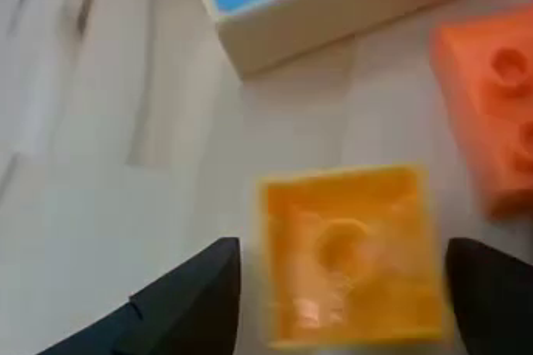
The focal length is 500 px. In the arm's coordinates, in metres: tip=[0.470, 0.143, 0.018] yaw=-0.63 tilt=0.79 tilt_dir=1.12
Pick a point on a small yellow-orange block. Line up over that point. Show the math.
Small yellow-orange block: pixel (349, 253)
Going straight down, the gripper lands at: (343, 262)
Gap right in the picture ≈ 0.003 m
Gap up in the picture ≈ -0.003 m
Picture right, in the arm's axes = (cos(yaw), sin(yaw)) = (cos(-0.63), sin(-0.63)) = (0.808, -0.589)
Picture up, in the arm's axes = (-sin(yaw), cos(yaw)) = (0.589, 0.808)
Move = gap right * picture right + gap up * picture up = 0.003 * (0.808, -0.589) + (-0.003) * (0.589, 0.808) = (0.001, -0.004) m
Target = tip + move = (0.470, 0.143) + (0.001, -0.004) = (0.471, 0.139) m
Distance to move = sqrt(0.001^2 + (-0.004)^2) = 0.004 m
Already lined up (within 0.02 m)? 0.004 < 0.02, so yes
